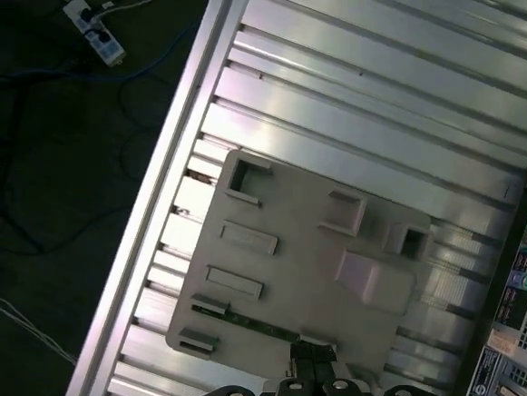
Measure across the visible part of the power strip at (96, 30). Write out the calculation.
Physical size ≈ 7.2 cm
Edges: (86, 39), (103, 25)
Apparent size = √((103 - 86)² + (39 - 25)²) = 22 px
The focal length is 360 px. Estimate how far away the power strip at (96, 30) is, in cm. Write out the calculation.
Depth = focal length × physical size / apparent size = 360 × 7.2 / 22 = 117.8 cm
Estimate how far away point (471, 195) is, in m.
0.373
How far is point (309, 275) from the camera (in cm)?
35.7
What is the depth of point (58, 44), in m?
1.134
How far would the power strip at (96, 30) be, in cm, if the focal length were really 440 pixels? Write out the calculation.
Depth = focal length × physical size / apparent size = 440 × 7.2 / 22 = 144.0 cm
